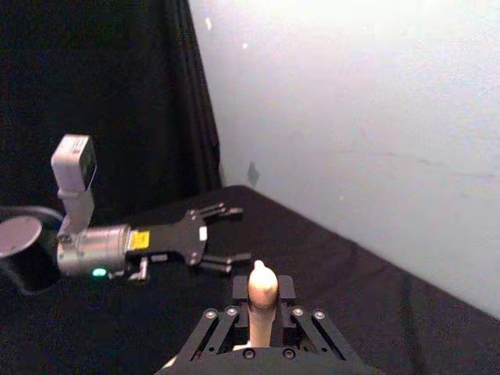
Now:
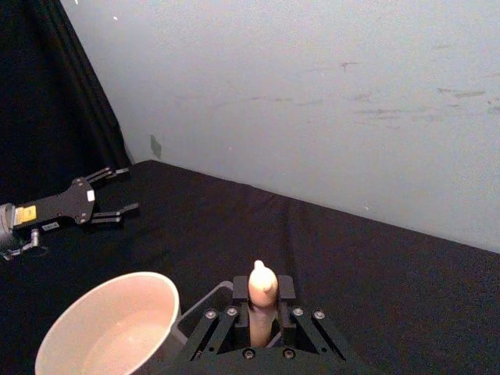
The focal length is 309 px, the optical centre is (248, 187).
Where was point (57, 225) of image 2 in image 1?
[165, 258]
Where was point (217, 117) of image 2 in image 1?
[335, 163]
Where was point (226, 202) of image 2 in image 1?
[330, 259]
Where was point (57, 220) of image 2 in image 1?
[167, 254]
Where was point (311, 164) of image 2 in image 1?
[451, 243]
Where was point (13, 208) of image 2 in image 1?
[129, 230]
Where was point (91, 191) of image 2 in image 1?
[204, 228]
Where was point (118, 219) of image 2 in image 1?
[228, 269]
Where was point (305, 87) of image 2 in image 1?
[470, 155]
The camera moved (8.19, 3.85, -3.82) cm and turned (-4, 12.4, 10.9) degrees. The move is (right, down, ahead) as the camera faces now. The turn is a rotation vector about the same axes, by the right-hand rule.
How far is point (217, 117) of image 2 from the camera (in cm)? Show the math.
Match in image 1: (335, 163)
Lens distortion: small
With the camera's turn undone = (335, 163) rotated by (4, -12.4, -10.9) degrees = (259, 133)
Shift in x = 259 - 217 = 42 px
Pixels from centre = 259 - 248 = 11 px
Depth = (focal length · move right - pixels from centre · move ahead) / shift = (309 · 8.19 - 11 · (-3.82)) / 42 = (2530.71 - (-42.02)) / 42 = 2572.73 / 42 = 61.3 cm
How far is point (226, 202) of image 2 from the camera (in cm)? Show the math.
Match in image 1: (330, 259)
Lens distortion: small
With the camera's turn undone = (330, 259) rotated by (4, -12.4, -10.9) degrees = (271, 225)
Shift in x = 271 - 226 = 45 px
Pixels from centre = 271 - 248 = 23 px
Depth = (focal length · move right - pixels from centre · move ahead) / shift = (309 · 8.19 - 23 · (-3.82)) / 45 = (2530.71 - (-87.86)) / 45 = 2618.57 / 45 = 58.2 cm
